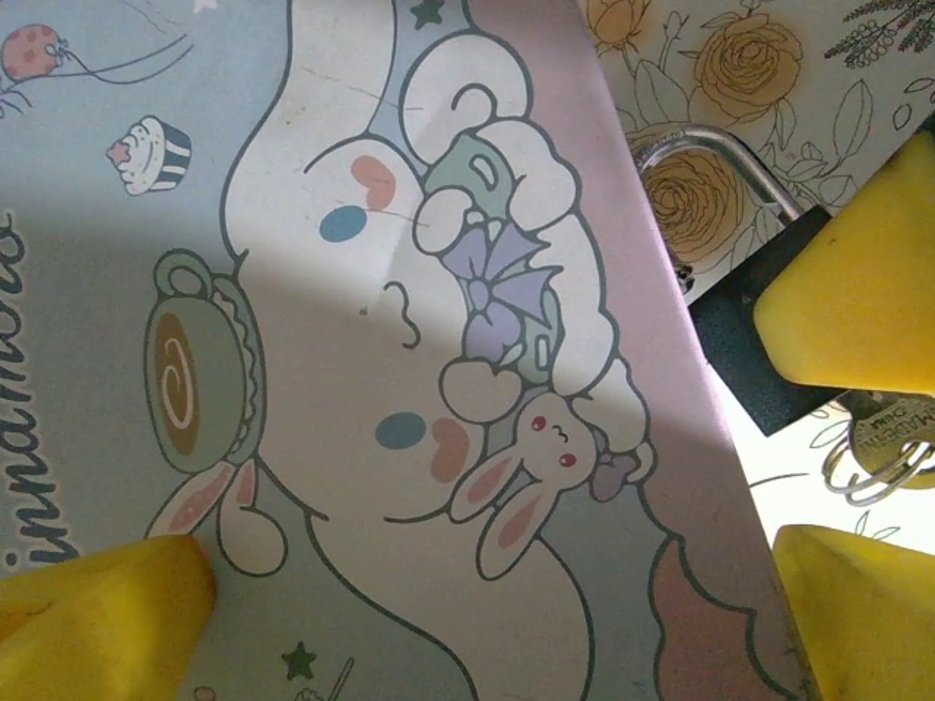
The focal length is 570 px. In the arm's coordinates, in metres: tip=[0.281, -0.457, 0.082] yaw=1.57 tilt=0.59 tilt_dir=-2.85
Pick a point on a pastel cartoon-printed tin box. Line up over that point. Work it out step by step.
Pastel cartoon-printed tin box: pixel (365, 336)
Where the gripper would land: (483, 559)
Error right in the image ≈ -0.014 m
Error up in the image ≈ 0.036 m
Image right, in the arm's axes = (cos(yaw), sin(yaw)) = (cos(1.57), sin(1.57)) = (0.001, 1.000)
Image up, in the arm's axes = (-sin(yaw), cos(yaw)) = (-1.000, 0.001)
Move = error right * image right + error up * image up = -0.014 * (0.001, 1.000) + 0.036 * (-1.000, 0.001) = (-0.036, -0.014) m
Goal = tip + move = (0.281, -0.457) + (-0.036, -0.014) = (0.245, -0.471) m
Length of the move = sqrt((-0.036)^2 + (-0.014)^2) = 0.039 m
Lined up to begin with (within 0.02 m)? 0.039 >= 0.02, so no
